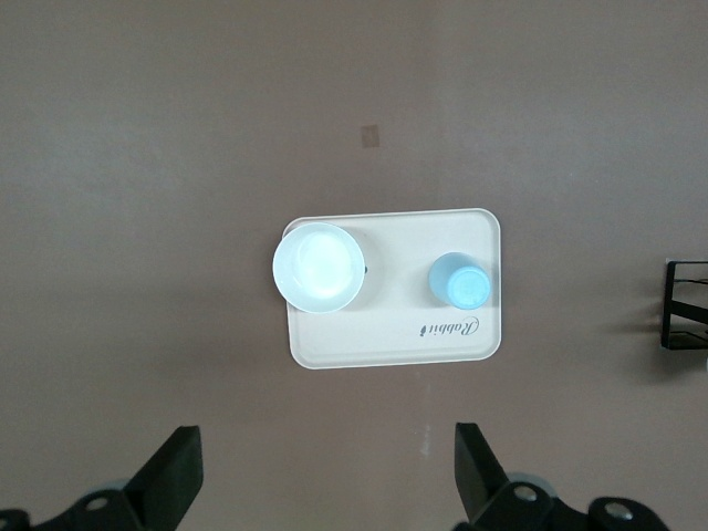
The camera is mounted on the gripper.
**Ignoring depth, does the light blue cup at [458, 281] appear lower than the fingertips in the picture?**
no

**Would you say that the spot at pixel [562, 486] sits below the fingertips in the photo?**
yes

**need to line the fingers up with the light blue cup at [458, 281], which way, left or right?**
right

